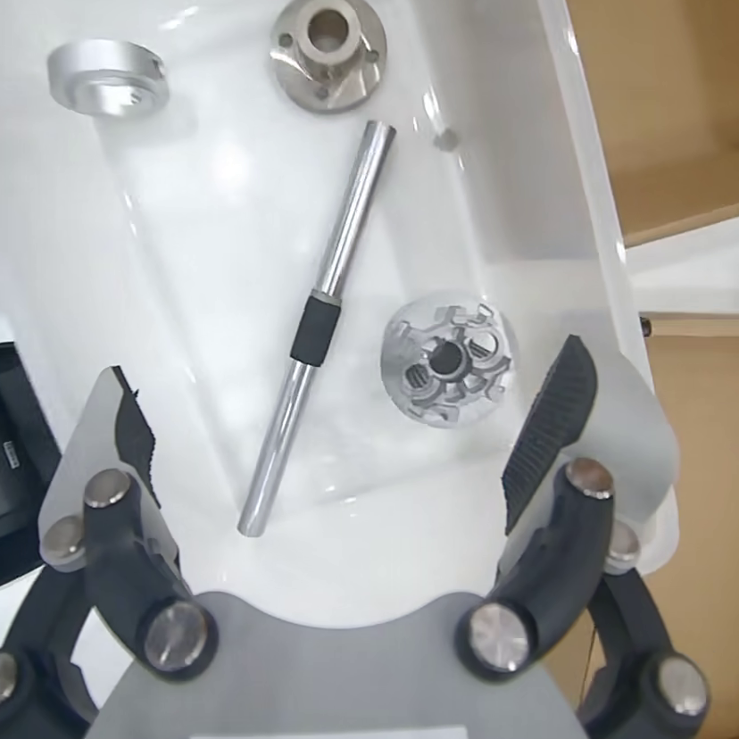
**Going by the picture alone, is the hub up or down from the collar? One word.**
down

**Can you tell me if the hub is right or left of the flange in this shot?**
right

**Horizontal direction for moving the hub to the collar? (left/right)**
left

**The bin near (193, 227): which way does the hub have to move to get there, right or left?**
left

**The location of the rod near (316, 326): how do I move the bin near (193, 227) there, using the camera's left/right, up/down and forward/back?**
right: 0.065 m / down: 0.052 m / back: 0.005 m

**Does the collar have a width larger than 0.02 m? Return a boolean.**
true

